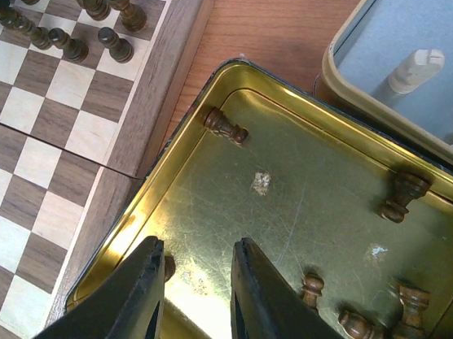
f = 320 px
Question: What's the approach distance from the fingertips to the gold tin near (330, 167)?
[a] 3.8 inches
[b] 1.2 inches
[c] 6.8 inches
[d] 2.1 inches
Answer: a

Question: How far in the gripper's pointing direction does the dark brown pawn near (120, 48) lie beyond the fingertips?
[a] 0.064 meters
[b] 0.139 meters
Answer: b

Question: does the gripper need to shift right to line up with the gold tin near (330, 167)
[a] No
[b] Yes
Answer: b

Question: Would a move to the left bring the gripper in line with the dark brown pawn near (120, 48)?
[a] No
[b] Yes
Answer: b

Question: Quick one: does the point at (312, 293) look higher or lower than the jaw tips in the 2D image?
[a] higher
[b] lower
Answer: b

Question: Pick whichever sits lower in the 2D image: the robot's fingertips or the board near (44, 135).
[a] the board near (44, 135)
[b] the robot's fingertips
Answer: b

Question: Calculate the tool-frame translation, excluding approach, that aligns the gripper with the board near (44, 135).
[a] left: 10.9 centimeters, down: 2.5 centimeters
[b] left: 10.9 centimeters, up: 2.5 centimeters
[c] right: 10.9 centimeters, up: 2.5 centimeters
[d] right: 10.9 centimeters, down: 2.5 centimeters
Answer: a

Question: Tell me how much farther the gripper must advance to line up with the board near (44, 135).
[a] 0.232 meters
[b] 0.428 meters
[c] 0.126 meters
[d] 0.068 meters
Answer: c

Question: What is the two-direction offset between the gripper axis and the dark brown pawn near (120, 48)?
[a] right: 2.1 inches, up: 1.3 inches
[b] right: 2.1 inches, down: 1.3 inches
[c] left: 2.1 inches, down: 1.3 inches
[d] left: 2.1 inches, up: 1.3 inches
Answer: d

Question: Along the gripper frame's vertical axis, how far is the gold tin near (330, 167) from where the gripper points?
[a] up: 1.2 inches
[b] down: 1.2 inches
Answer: b

